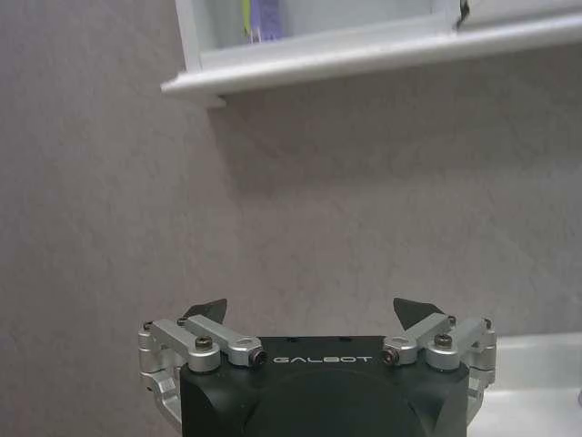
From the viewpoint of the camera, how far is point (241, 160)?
1.641 feet

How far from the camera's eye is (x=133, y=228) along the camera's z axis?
21.28 inches

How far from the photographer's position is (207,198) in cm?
51.7

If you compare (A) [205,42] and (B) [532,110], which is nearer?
(A) [205,42]

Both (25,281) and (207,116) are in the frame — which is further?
(25,281)

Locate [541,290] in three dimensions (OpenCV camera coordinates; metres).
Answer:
(0.344, 0.092, 0.490)

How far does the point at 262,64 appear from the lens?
36.5 cm

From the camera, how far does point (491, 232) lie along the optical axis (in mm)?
481

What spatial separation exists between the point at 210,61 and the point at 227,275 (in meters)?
0.30

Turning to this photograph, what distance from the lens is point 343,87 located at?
1.525 ft

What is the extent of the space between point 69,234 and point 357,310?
459mm

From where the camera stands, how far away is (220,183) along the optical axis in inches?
20.10

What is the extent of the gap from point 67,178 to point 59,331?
261 mm

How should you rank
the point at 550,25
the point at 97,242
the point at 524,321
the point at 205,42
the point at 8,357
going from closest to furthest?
the point at 550,25 < the point at 205,42 < the point at 524,321 < the point at 97,242 < the point at 8,357

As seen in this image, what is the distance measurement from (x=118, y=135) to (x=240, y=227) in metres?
0.22

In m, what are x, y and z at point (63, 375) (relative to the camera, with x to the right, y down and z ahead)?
(-0.398, 0.261, 0.612)

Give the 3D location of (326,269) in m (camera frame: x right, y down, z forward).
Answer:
(0.049, 0.065, 0.518)

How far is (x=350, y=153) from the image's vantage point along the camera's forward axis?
481mm

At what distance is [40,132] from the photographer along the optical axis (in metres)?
0.53

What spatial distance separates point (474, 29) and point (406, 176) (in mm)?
188

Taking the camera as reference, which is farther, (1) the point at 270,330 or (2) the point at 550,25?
(1) the point at 270,330

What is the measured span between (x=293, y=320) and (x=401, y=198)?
0.24m

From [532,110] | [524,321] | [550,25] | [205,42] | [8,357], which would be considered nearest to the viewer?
[550,25]
